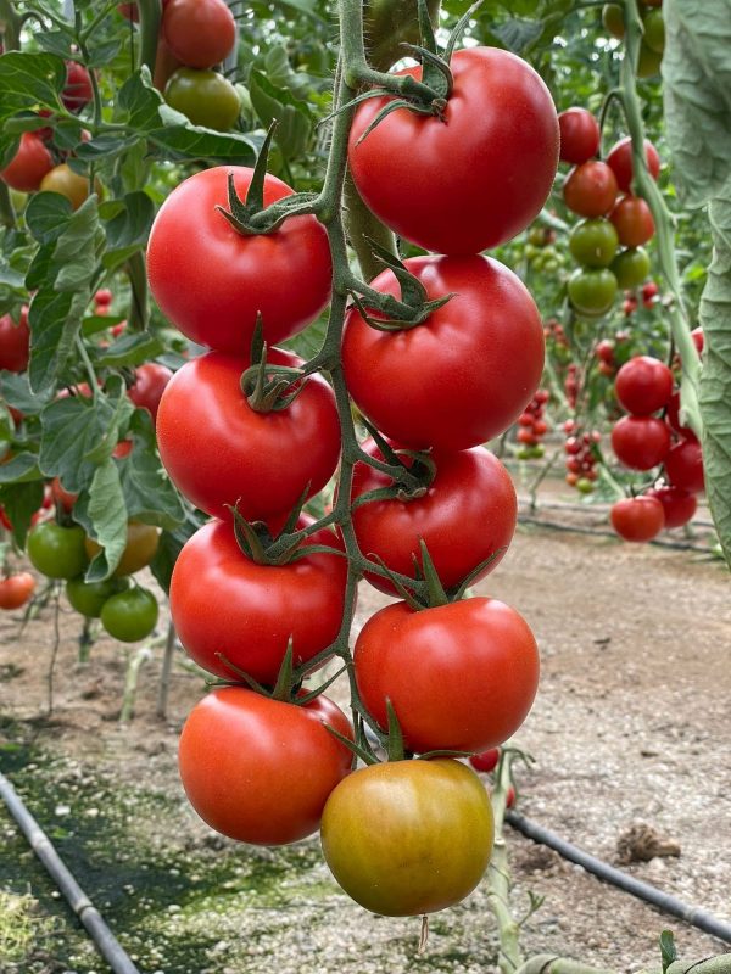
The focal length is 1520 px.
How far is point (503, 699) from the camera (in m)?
0.818
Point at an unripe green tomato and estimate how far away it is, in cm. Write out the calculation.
Location: (204, 98)
Edge pixels: (169, 80), (238, 116)
Apparent size = √((238 − 169)² + (116 − 80)²) = 78 px
Actual size ≈ 6.7 cm
Distance = focal length × actual size ÷ apparent size = 1520 × 6.7 ÷ 78 = 130.6 cm
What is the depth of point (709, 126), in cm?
66.6
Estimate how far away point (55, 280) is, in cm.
114.9
